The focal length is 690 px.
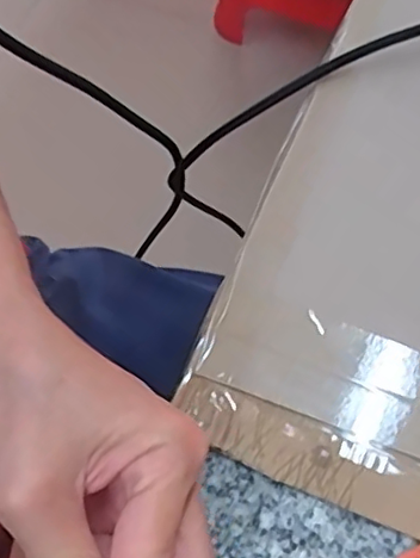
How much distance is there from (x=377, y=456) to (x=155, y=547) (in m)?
0.102

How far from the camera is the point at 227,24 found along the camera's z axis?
4.216 feet

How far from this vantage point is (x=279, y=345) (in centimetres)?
28.0

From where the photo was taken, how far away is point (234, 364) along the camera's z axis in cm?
28.0

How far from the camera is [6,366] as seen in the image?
0.210 meters

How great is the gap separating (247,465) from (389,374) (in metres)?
0.067

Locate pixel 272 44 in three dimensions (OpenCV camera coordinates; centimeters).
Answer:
(11.1, -40.0, 122.5)

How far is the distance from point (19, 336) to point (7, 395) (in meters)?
0.019

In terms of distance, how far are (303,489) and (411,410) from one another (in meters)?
0.052

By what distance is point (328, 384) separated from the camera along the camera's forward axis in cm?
27.1

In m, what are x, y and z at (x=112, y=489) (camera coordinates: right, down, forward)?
(-0.032, 0.071, 0.230)

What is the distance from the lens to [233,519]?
0.855 ft

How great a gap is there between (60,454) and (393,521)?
5.18 inches

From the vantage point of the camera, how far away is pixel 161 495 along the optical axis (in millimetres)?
201

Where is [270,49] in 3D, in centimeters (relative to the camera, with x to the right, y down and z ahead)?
(10.8, -39.6, 123.9)

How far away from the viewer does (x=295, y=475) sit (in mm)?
261

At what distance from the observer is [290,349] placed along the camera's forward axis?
0.279 meters
